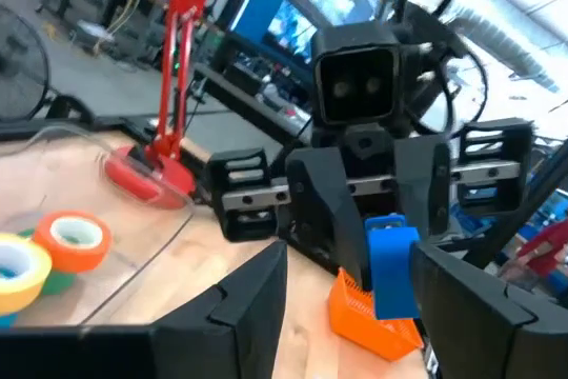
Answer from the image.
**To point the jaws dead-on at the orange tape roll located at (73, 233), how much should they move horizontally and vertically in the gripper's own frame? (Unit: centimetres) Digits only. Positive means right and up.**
-24.0, -9.0

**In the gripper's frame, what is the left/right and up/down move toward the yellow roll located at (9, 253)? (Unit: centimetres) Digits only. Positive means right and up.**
-24.9, -7.9

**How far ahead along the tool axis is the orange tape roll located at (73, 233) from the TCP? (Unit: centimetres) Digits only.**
19.0

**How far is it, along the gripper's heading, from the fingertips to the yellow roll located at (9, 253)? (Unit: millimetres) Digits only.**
134

